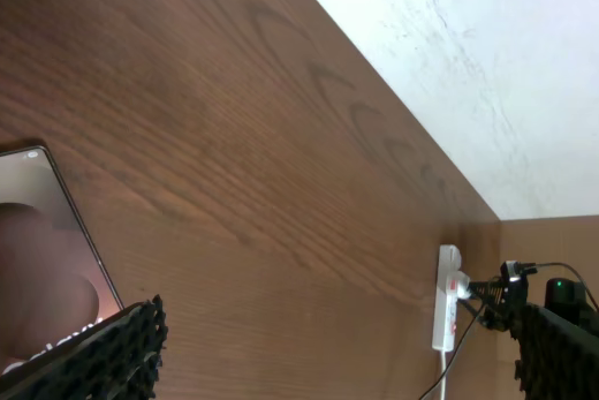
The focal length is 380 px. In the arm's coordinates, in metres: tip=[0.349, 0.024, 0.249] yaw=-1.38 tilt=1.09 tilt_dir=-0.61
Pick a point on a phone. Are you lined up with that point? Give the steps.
Phone: at (48, 295)
Spot straight below the gripper: (30, 289)
Gap right in the picture ≈ 0.010 m
Gap up in the picture ≈ -0.004 m
Picture right, in the arm's axes = (cos(yaw), sin(yaw)) = (cos(-1.38), sin(-1.38)) = (0.190, -0.982)
Picture up, in the arm's axes = (-sin(yaw), cos(yaw)) = (0.982, 0.190)
Move = gap right × picture right + gap up × picture up = 0.010 × (0.190, -0.982) + (-0.004) × (0.982, 0.190) = (-0.002, -0.011) m
Goal = tip + move = (0.349, 0.024) + (-0.002, -0.011) = (0.347, 0.013) m
Distance to move = √((-0.002)² + (-0.011)²) = 0.011 m
Lined up (within 0.02 m)? 0.011 < 0.02, so yes
